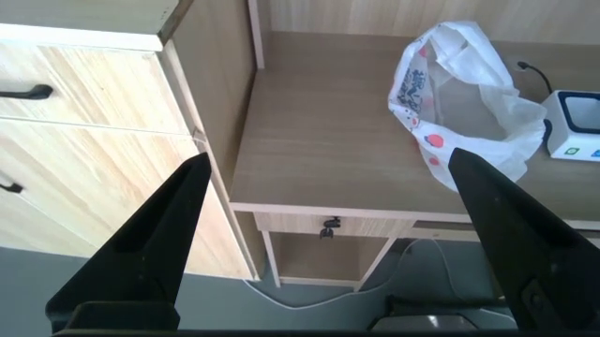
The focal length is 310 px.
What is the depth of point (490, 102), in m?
0.594
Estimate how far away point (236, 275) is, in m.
1.017
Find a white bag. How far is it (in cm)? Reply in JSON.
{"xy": [455, 102], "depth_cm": 62.0}
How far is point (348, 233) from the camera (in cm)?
61.4
